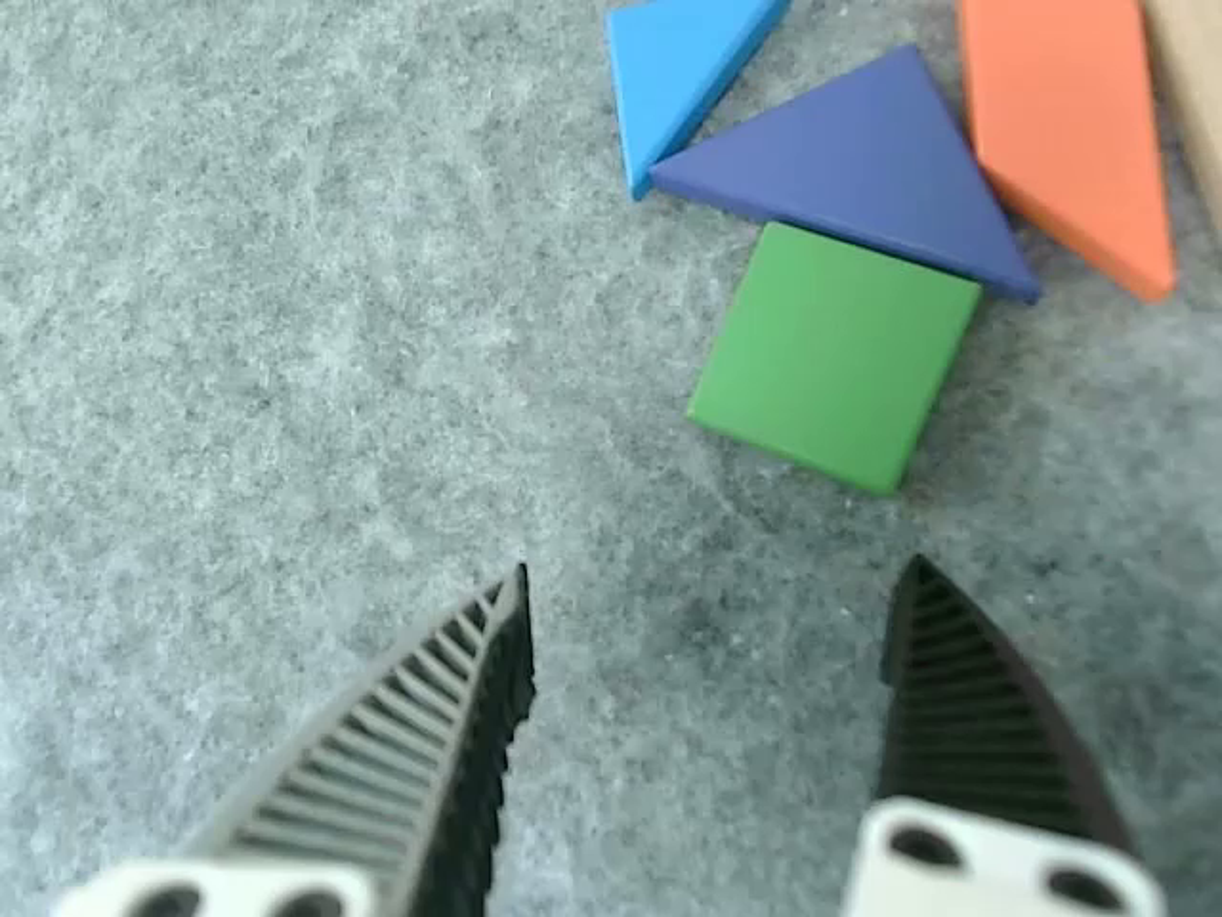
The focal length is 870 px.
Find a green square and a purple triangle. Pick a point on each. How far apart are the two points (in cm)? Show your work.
Green square: pixel (835, 352), depth ≈ 12.2 cm
Purple triangle: pixel (860, 161), depth ≈ 12.5 cm
Gap in the image plane ≈ 2.8 cm
Depth gap = 12.5 − 12.2 = 0.3 cm
Distance = √(gap in the image plane² + depth gap²) = √(2.8² + 0.3²) = 2.8 cm
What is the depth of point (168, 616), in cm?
15.6
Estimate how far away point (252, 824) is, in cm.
8.2
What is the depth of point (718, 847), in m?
0.127
